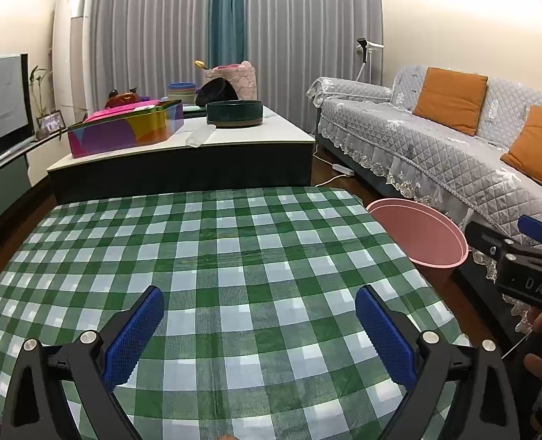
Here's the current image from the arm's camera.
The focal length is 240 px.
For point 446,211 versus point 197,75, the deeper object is point 197,75.
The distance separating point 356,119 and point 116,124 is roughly 118.6 centimetres.
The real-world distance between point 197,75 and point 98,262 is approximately 211.0 centimetres.
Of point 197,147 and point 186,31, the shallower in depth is point 197,147.
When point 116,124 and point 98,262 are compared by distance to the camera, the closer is point 98,262.
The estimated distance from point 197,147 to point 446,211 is 77.6 centimetres.
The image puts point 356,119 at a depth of 119.4 centimetres.
